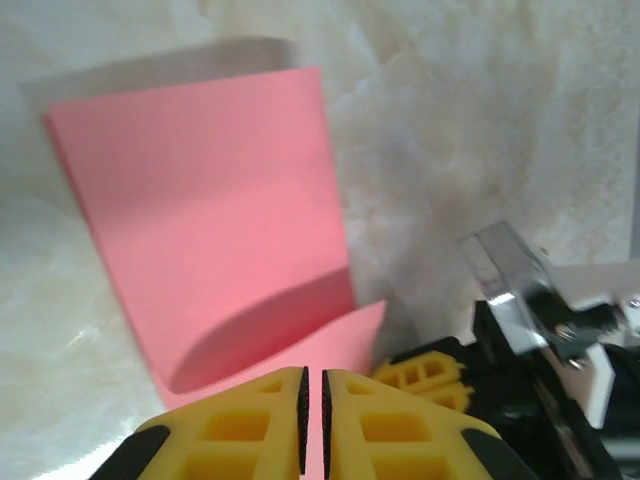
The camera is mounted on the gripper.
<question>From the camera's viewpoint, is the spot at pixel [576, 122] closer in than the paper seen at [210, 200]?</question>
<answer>no</answer>
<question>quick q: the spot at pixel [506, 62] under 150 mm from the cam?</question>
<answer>no</answer>
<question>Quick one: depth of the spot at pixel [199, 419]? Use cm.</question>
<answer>6.6 cm</answer>
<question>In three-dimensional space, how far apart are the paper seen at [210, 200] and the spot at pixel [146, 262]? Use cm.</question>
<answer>3.2 cm</answer>
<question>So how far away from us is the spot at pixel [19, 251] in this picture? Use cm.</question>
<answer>11.4 cm</answer>
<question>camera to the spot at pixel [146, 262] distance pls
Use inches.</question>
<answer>5.4 in</answer>
